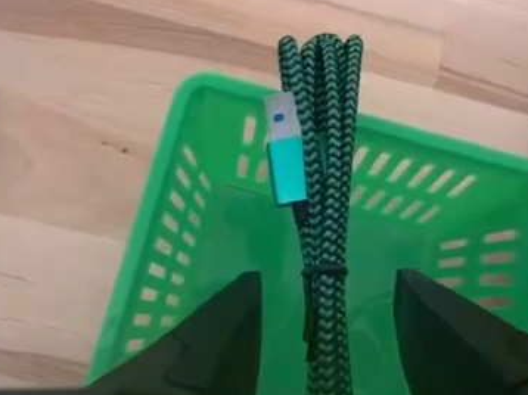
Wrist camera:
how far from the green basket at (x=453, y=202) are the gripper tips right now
Roughly 0.075 metres.
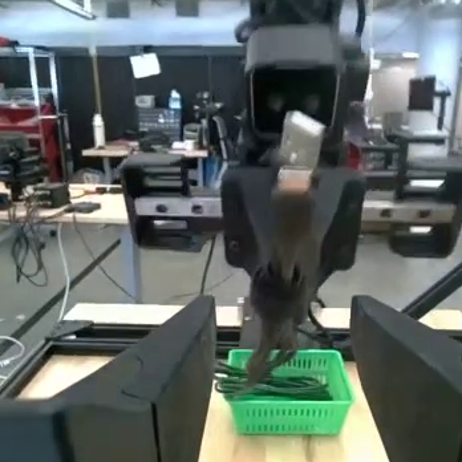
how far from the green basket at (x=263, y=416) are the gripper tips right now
Roughly 0.434 metres.
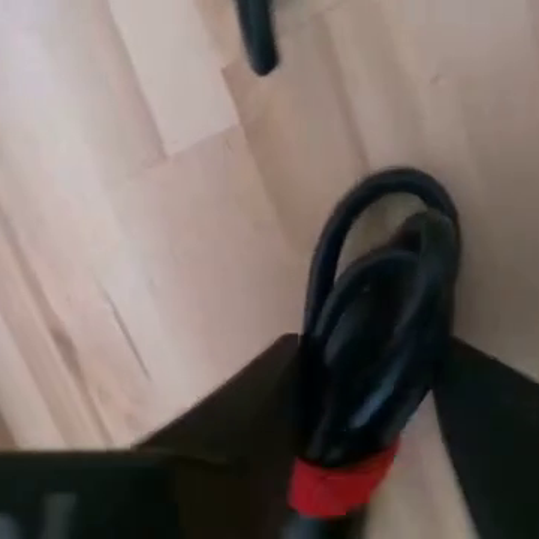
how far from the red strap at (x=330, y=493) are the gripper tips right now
Roughly 0.029 metres.
